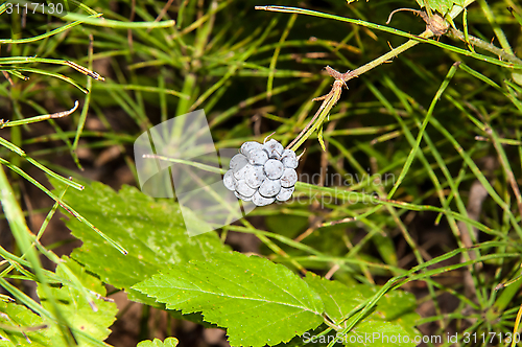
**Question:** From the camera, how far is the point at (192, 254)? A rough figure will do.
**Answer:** 5 inches

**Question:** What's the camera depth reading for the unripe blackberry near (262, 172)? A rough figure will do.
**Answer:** 4 inches

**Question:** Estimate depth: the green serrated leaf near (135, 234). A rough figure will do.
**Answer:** 5 inches

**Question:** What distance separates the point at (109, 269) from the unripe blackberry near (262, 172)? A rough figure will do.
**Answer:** 2 inches

